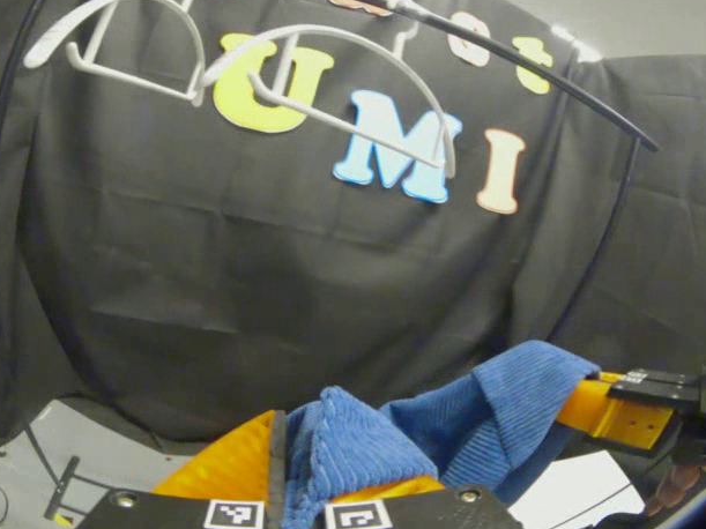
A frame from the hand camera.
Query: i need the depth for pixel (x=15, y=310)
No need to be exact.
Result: 74 centimeters.
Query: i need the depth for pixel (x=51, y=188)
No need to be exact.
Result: 74 centimeters.
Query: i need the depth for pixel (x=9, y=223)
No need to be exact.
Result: 67 centimeters.
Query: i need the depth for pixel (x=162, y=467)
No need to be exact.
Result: 93 centimeters.
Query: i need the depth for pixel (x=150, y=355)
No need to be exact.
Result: 95 centimeters.
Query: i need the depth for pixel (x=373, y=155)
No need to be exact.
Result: 98 centimeters.
